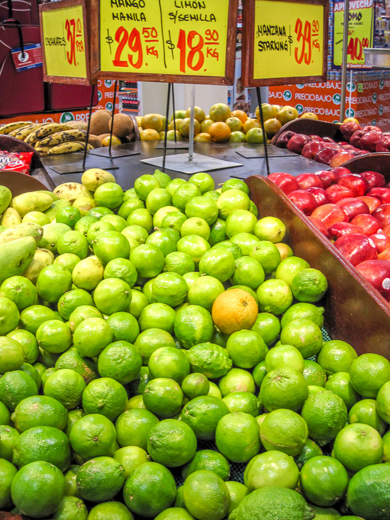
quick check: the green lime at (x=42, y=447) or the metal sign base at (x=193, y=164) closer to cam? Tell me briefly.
The closer one is the green lime.
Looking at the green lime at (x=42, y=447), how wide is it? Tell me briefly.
I'd estimate 0.04 m.
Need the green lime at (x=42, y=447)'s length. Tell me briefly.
I'd guess 0.07 m.
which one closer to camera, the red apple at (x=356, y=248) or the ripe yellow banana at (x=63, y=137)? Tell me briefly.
I'd say the red apple.
